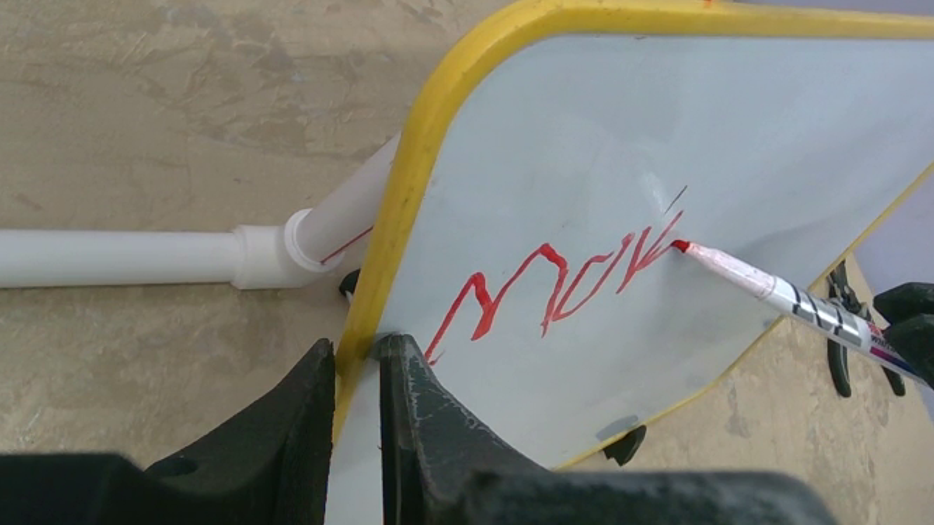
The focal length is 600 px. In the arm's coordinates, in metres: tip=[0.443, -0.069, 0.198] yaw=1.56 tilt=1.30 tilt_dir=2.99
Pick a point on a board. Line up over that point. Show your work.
Board: pixel (631, 122)
Spot straight below the gripper: (366, 345)
Offset right in the image ≈ 0.038 m
Offset up in the image ≈ 0.042 m
Image right, in the arm's axes = (cos(yaw), sin(yaw)) = (cos(1.56), sin(1.56)) = (0.011, 1.000)
Image up, in the arm's axes = (-sin(yaw), cos(yaw)) = (-1.000, 0.011)
Move = offset right × image right + offset up × image up = 0.038 × (0.011, 1.000) + 0.042 × (-1.000, 0.011) = (-0.042, 0.038) m
New position = tip + move = (0.443, -0.069) + (-0.042, 0.038) = (0.401, -0.031) m
Length of the move = √((-0.042)² + 0.038²) = 0.057 m
Lined up before moving (within 0.02 m)? 0.057 ≥ 0.02, so no
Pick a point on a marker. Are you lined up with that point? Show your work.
Marker: pixel (829, 319)
Spot straight below the gripper: (366, 345)
Offset right in the image ≈ 0.152 m
Offset up in the image ≈ 0.021 m
Image right, in the arm's axes = (cos(yaw), sin(yaw)) = (cos(1.56), sin(1.56)) = (0.011, 1.000)
Image up, in the arm's axes = (-sin(yaw), cos(yaw)) = (-1.000, 0.011)
Move = offset right × image right + offset up × image up = 0.152 × (0.011, 1.000) + 0.021 × (-1.000, 0.011) = (-0.019, 0.152) m
New position = tip + move = (0.443, -0.069) + (-0.019, 0.152) = (0.424, 0.083) m
Length of the move = √((-0.019)² + 0.152²) = 0.153 m
Lined up (within 0.02 m)? 0.153 ≥ 0.02, so no
